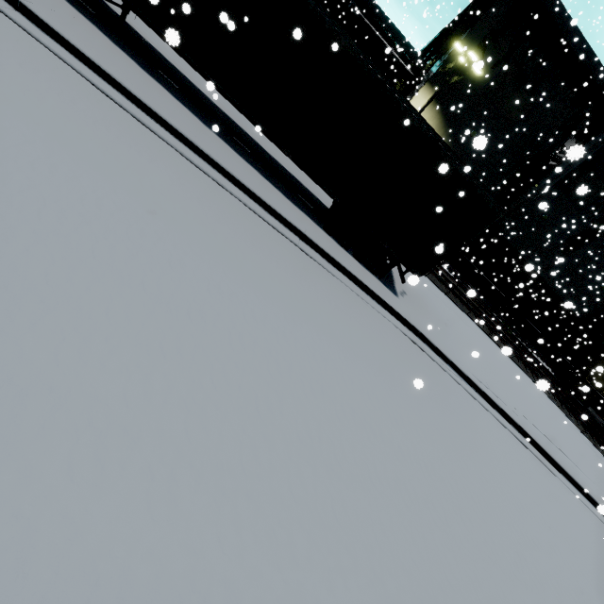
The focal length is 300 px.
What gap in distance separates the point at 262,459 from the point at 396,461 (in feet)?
8.32

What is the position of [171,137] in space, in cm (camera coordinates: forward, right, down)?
(664, -288, -362)

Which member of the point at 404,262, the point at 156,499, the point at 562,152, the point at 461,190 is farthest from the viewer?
the point at 562,152

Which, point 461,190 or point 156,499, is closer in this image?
point 156,499

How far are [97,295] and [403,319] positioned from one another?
7.73 meters

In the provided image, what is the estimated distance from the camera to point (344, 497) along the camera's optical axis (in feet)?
11.8

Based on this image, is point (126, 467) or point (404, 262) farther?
point (404, 262)

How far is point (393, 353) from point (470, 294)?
2.17 meters

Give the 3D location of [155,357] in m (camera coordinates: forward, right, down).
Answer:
(3.12, -1.52, 0.57)

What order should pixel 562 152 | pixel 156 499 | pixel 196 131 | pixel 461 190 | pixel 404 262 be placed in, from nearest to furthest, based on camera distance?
1. pixel 156 499
2. pixel 196 131
3. pixel 461 190
4. pixel 404 262
5. pixel 562 152

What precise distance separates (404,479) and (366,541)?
138 cm

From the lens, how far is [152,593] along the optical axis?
2.02m

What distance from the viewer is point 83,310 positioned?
296 cm

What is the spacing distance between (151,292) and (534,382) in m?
21.7

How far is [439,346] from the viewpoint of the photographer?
9141 mm

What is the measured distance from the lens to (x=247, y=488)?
290cm

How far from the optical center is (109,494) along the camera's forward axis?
2.20 m

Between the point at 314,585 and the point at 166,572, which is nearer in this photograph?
the point at 166,572

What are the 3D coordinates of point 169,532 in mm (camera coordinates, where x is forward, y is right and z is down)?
(2289, -1005, 1749)

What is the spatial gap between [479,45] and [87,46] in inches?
1027

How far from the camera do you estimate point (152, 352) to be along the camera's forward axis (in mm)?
3137

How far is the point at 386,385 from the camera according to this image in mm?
6043

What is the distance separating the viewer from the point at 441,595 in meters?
3.58
